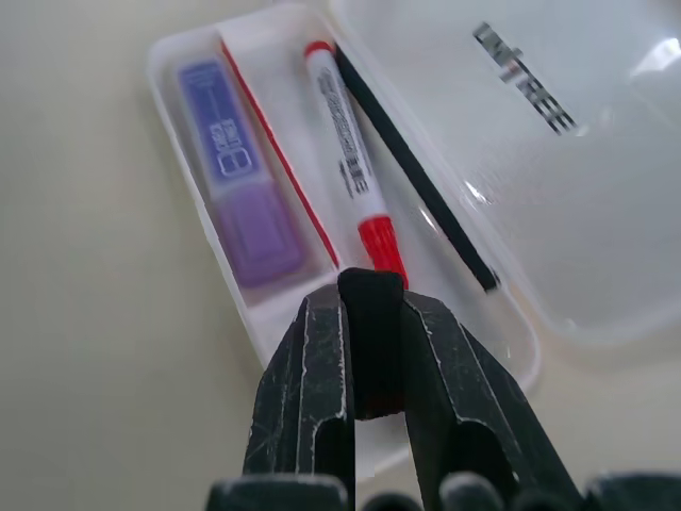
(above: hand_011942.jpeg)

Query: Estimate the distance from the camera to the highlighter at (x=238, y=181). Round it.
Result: 16 cm.
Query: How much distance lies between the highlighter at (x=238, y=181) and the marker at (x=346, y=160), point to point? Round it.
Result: 4 cm.
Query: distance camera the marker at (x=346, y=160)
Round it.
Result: 17 cm.
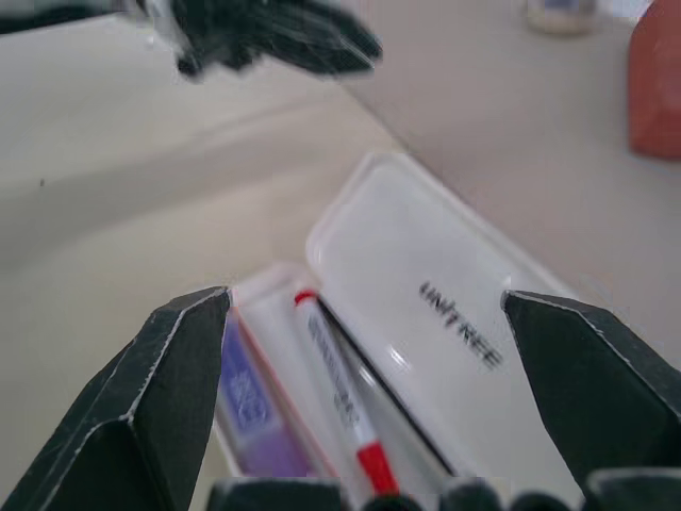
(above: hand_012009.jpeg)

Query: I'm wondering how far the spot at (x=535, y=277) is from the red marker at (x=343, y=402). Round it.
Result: 11 cm.
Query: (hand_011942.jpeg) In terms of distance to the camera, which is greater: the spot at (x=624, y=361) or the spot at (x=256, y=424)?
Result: The spot at (x=624, y=361).
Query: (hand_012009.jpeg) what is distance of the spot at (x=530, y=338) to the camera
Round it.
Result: 9 cm.
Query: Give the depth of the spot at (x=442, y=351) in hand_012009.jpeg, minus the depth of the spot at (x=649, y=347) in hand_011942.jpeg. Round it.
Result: 5 cm.
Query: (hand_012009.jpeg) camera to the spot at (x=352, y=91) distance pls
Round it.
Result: 41 cm.
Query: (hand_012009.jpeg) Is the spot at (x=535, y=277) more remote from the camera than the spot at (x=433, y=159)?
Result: No.
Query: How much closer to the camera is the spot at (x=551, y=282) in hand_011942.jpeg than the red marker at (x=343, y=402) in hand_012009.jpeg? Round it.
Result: 7 cm.
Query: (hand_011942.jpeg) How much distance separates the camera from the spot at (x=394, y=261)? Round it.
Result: 15 cm.
